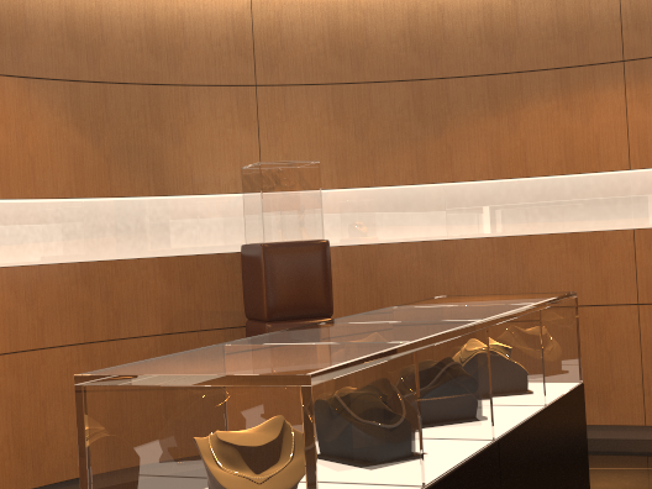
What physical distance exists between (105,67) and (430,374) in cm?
479

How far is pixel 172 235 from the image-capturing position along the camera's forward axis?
7.34 meters

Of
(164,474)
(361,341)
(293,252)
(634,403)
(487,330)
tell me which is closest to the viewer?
(164,474)

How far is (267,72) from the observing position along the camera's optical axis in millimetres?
7641

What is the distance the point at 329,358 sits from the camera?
252 cm

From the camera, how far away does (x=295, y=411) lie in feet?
7.40

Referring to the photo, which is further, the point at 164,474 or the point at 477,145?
the point at 477,145

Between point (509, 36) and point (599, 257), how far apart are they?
1.68 meters

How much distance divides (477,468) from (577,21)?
16.7ft

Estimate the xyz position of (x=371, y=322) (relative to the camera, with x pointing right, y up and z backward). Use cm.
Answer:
(14, -25, -349)

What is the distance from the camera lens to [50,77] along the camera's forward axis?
6.84 meters

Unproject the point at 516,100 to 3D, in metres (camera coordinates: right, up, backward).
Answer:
(1.35, 1.02, -7.70)

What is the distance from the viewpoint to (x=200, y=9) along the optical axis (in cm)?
747

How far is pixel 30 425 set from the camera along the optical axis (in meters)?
6.64

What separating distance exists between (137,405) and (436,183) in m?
5.56

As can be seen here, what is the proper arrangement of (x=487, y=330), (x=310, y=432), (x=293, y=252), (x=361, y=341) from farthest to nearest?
(x=293, y=252), (x=487, y=330), (x=361, y=341), (x=310, y=432)

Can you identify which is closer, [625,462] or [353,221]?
[625,462]

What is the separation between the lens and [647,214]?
741 cm

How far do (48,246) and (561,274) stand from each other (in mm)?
3473

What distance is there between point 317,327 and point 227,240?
4162mm

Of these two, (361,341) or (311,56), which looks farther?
(311,56)

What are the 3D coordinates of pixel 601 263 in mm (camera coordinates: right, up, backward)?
(1907, -132, -7547)

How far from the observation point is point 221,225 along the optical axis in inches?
296
